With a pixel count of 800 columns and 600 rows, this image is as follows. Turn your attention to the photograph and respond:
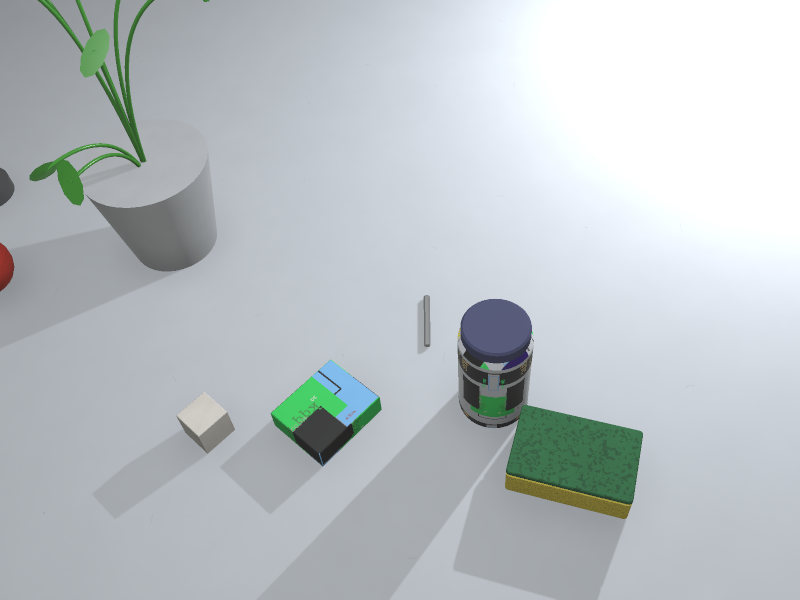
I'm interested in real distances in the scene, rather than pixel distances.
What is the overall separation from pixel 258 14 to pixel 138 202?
1.817ft

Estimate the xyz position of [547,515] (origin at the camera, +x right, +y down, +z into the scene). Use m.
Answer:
(0.134, 0.196, 0.743)

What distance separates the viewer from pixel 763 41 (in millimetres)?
1150

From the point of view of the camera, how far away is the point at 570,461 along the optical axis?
73.4 cm

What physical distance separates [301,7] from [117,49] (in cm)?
55.3

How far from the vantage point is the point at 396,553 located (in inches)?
28.78

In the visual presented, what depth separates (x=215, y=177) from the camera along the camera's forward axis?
1.053 meters

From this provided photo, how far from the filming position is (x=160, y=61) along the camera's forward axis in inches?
47.99

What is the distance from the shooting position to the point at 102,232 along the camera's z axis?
1.006m

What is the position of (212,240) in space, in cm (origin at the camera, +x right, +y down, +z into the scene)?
(-22.2, -7.1, 96.9)

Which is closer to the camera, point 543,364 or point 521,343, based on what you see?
point 521,343

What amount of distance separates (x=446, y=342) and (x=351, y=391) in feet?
0.404

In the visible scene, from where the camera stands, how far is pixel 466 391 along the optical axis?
768 millimetres

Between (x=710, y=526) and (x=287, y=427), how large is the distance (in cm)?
39.8

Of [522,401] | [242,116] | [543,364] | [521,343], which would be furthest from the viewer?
[242,116]

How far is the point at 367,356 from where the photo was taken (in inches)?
34.05

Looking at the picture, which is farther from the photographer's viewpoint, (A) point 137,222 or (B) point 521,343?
(A) point 137,222

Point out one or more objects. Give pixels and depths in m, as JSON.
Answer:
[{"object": "jar", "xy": [494, 362], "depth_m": 0.710}, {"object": "block", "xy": [206, 422], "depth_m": 0.787}]
